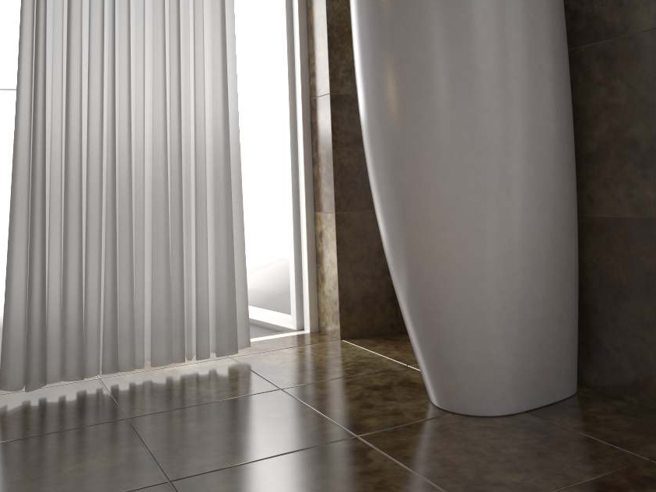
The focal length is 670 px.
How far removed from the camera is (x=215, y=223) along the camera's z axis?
180cm

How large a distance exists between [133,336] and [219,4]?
879mm

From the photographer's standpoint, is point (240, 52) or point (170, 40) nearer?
point (170, 40)

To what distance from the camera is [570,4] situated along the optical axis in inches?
55.0

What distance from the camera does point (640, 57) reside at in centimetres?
127

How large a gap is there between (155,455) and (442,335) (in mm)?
551

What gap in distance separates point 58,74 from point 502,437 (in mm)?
1246

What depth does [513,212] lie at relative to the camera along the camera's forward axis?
1.26 m

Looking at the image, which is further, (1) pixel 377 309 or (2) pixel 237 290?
(1) pixel 377 309

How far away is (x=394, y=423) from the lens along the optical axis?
1.37 meters

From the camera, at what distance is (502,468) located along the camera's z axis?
1.16 metres

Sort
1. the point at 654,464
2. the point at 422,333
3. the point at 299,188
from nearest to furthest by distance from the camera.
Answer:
the point at 654,464 < the point at 422,333 < the point at 299,188

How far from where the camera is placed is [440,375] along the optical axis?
1.40m

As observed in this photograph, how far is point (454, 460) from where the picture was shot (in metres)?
1.20

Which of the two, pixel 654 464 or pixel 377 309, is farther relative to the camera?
pixel 377 309

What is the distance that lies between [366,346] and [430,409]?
0.54m

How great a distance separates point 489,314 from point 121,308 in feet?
2.91

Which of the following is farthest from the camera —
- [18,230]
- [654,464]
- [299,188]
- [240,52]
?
[240,52]

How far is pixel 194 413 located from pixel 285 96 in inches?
41.8

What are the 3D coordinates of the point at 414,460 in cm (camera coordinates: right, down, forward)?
(14, 33, 120)

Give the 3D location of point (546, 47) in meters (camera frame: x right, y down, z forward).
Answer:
(0.42, -0.37, 1.25)

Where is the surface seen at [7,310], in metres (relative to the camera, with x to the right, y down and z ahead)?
(-0.72, 0.14, 1.58)

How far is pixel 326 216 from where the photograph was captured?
2074 millimetres
